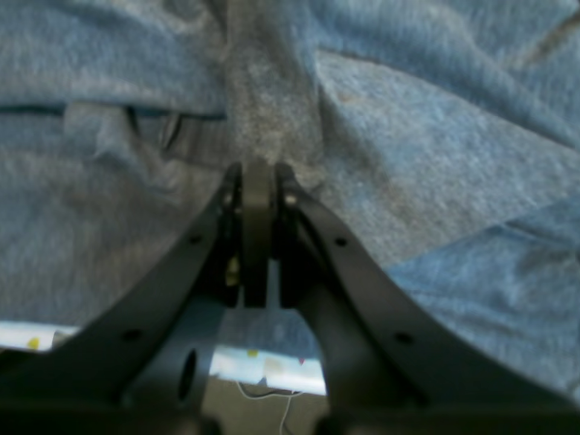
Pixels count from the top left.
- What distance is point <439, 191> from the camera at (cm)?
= 15.4
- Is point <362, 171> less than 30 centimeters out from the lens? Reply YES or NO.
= YES
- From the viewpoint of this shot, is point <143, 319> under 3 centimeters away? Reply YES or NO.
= NO
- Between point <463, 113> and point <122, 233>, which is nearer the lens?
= point <463, 113>
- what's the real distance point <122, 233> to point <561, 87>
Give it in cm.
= 23.3
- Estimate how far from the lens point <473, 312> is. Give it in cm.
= 16.7
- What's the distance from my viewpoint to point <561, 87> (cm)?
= 16.4
